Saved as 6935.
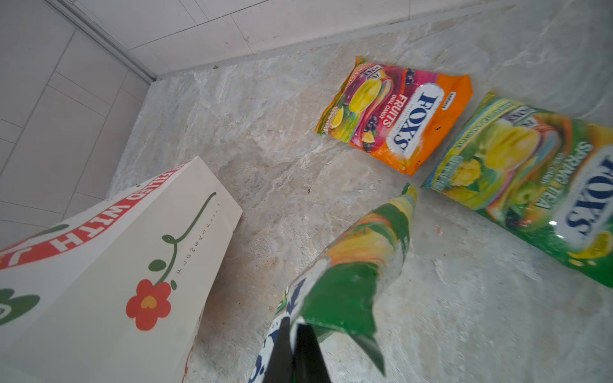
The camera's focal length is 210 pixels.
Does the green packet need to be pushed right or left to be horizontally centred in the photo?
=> Left.
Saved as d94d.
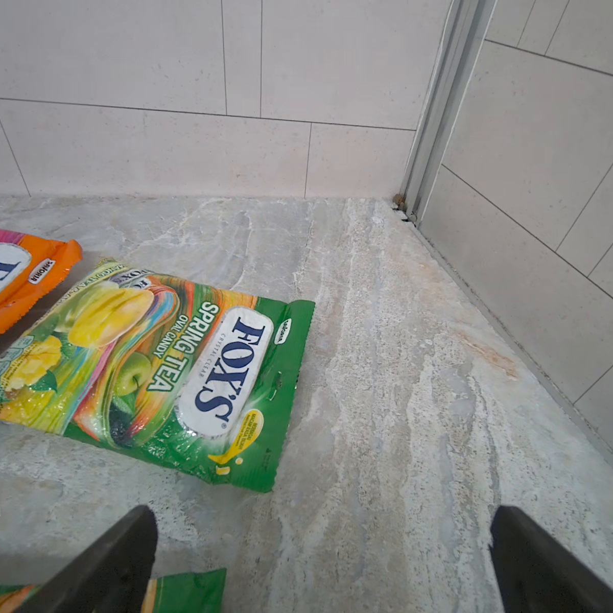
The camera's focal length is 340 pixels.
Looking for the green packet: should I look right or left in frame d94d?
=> Left.
